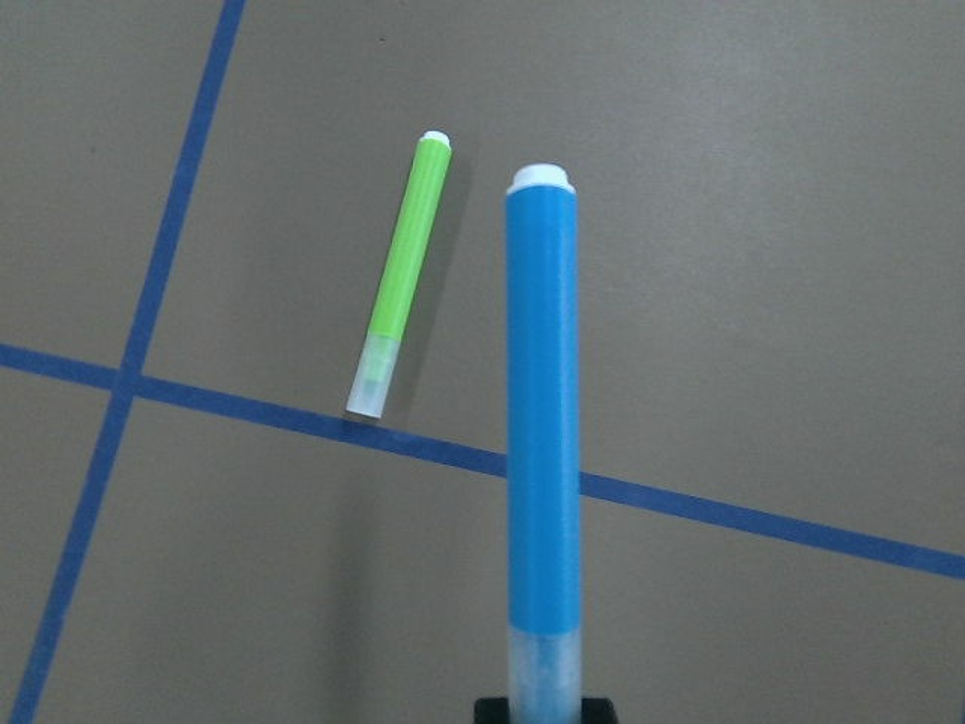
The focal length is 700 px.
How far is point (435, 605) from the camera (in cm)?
29.7
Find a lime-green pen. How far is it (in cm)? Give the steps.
Location: (433, 151)
Endpoints: (363, 413), (439, 132)
Span in the image = sqrt((439 - 363)**2 + (413 - 132)**2) = 291 px
Real span ~ 12.9 cm
Distance from the camera = focal length * real span / span in the image = 700 * 12.9 / 291 = 31.0 cm
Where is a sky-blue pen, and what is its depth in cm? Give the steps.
Location: (540, 196)
Endpoints: (508, 444), (577, 444)
Span in the image = 577 - 508 = 69 px
Real span ~ 1.4 cm
Distance from the camera = focal length * real span / span in the image = 700 * 1.4 / 69 = 14.2 cm
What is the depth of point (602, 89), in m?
0.328
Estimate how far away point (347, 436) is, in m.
0.306
